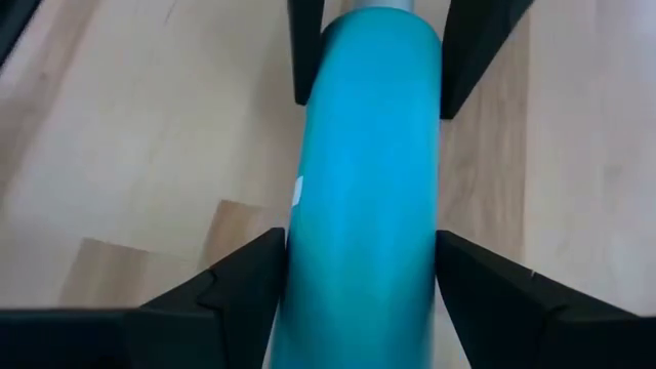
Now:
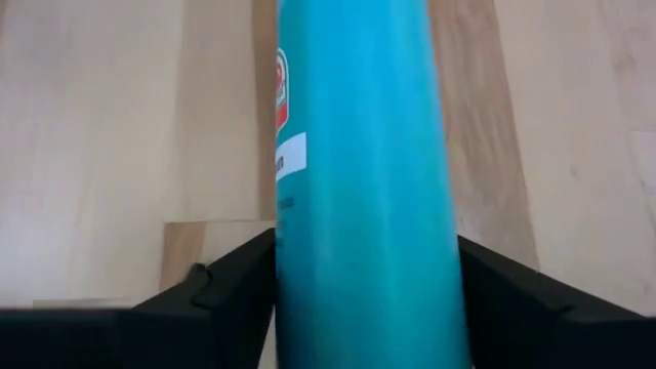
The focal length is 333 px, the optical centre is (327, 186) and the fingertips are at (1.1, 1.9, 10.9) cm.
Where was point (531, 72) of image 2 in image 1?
[546, 158]
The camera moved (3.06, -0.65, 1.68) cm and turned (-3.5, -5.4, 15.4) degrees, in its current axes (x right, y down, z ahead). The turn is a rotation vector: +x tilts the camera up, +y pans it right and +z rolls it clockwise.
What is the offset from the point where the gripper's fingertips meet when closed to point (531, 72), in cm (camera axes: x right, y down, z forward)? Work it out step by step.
Match in image 1: (546, 158)
Lens distortion: small
With the camera's turn undone = (546, 158) rotated by (3.5, 5.4, -15.4) degrees = (577, 68)
Shift in x = 577 - 531 = 46 px
Pixels from centre = 577 - 327 = 250 px
Depth = (focal length * move right - pixels from centre * move ahead) / shift = (333 * 3.06 - 250 * 1.68) / 46 = (1018.98 - 420) / 46 = 598.98 / 46 = 13.0 cm
Right of the camera = (x - centre x) * depth / focal length = (531 - 327) * 13.0 / 333 = 8.0 cm
Down from the camera = (y - centre y) * depth / focal length = (72 - 186) * 13.0 / 333 = -4.5 cm
Offset = (right, down, depth) - fingertips = (8.0, -4.5, 13.0) - (1.1, 1.9, 10.9) = (6.9, -6.4, 2.1) cm
Between the fingers? no
